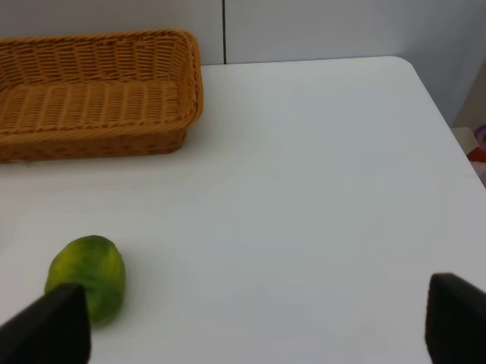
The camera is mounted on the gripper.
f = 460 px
Query: Checking alignment with the green fruit: does the arm go left or right?
Result: To reach the green fruit, the hand has to go left.
Query: I need the approach-axis distance from the fingertips to the green fruit.
Result: Projected onto the approach axis, the distance from the fingertips to the green fruit comes to 22.5 centimeters.
